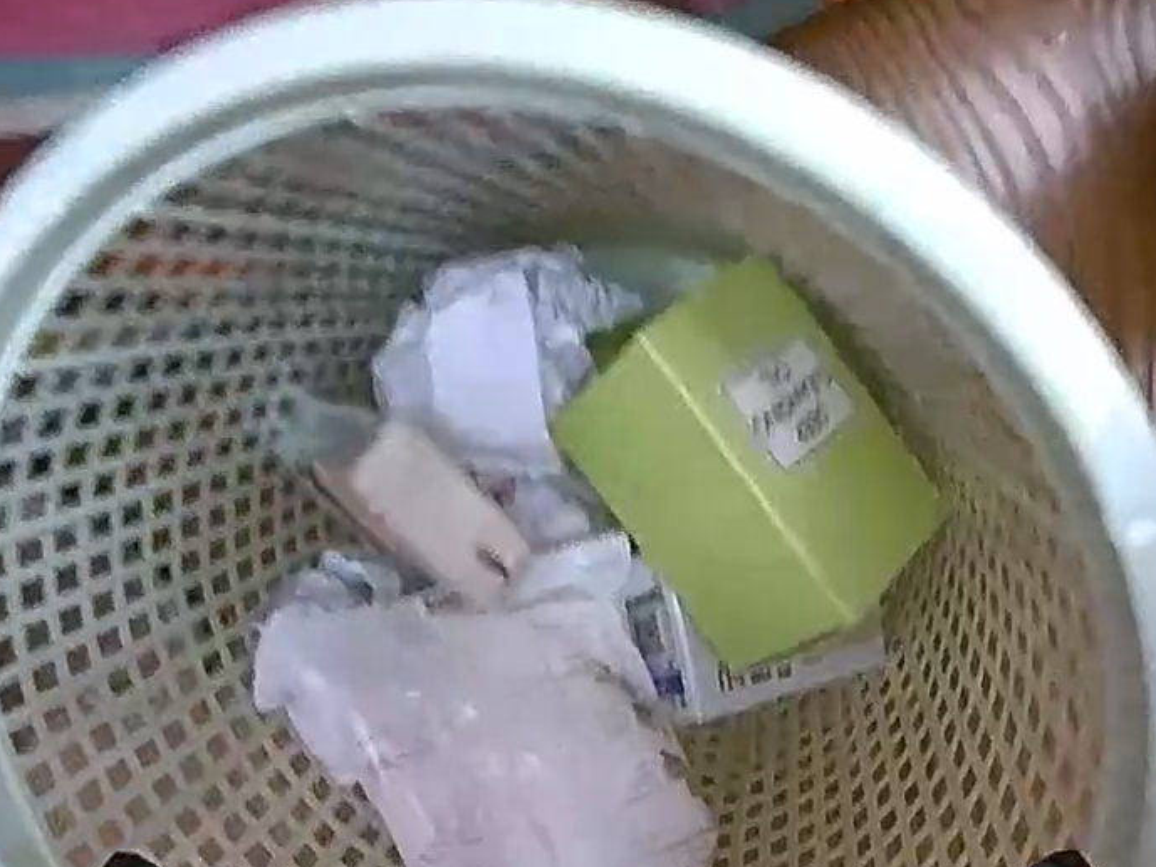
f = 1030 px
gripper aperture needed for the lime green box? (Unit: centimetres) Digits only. 7.0
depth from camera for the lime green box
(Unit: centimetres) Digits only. 22.8
